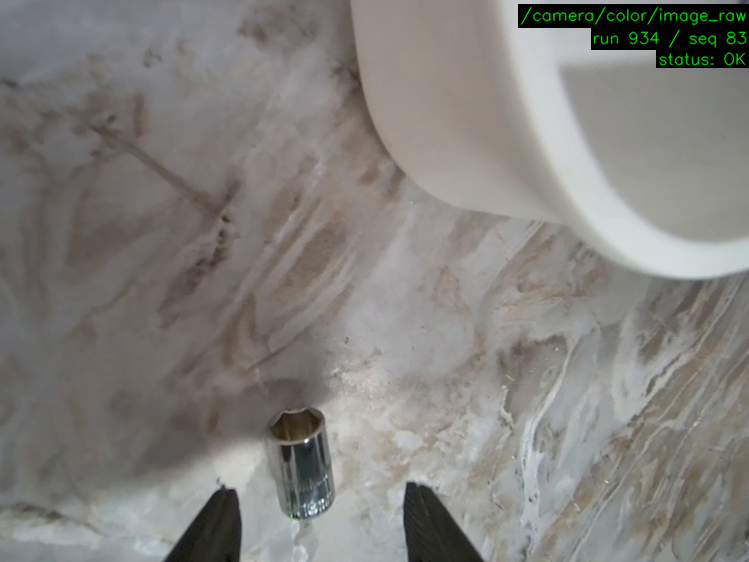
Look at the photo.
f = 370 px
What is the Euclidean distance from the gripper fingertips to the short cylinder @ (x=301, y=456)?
1.4 centimetres
